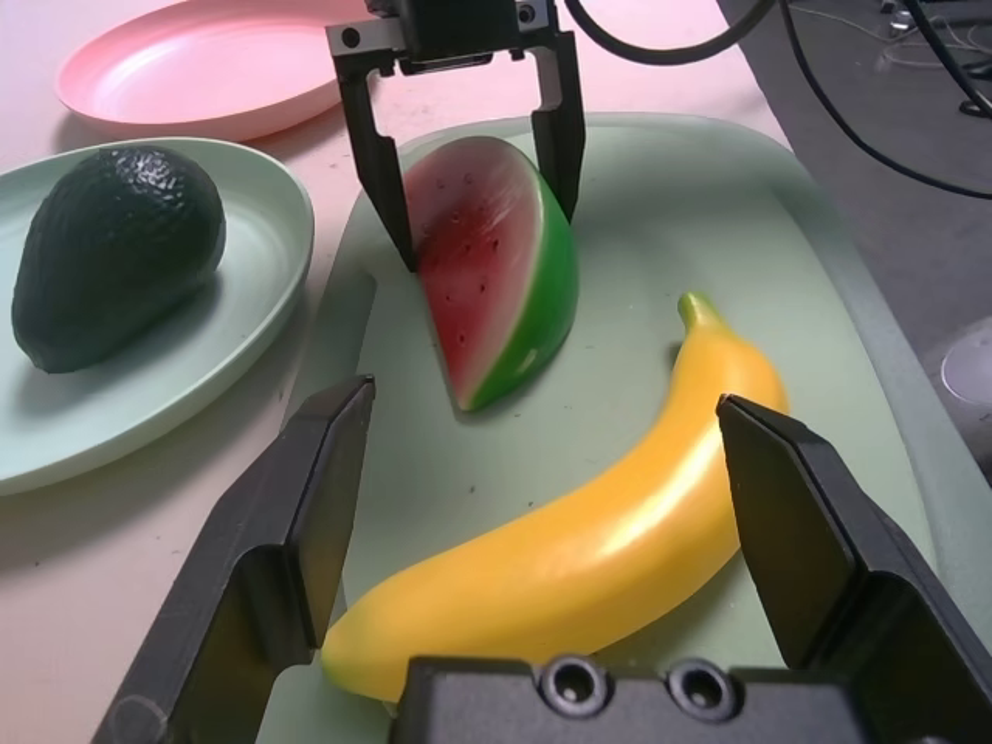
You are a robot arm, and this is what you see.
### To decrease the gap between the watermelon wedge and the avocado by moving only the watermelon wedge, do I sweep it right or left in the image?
Left.

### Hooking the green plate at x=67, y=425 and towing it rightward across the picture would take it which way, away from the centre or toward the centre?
Toward the centre.

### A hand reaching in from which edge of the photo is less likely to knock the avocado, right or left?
Right.

